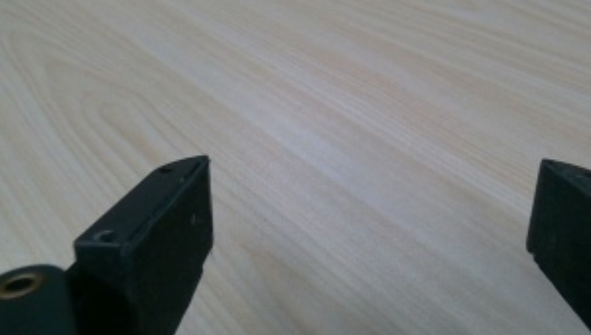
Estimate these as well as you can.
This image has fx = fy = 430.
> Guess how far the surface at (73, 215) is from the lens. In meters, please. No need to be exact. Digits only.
0.17
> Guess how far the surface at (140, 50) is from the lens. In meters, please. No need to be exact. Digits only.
0.22
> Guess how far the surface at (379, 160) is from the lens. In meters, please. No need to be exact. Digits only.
0.16
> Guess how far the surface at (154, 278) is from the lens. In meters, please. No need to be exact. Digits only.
0.07
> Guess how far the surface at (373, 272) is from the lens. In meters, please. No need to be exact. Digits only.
0.14
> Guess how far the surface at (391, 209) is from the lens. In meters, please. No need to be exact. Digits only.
0.15
